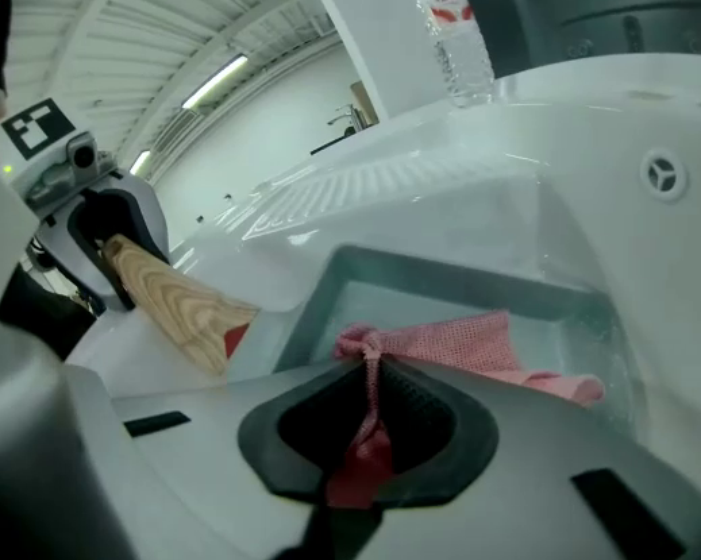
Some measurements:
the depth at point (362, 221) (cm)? roughly 15.9 cm
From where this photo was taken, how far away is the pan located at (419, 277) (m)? roughly 0.129 m
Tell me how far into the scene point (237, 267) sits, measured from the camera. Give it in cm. roughly 17.6 cm
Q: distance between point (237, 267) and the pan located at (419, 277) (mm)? roughly 156 mm
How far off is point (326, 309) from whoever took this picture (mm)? roughly 133 mm
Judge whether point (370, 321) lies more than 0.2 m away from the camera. no
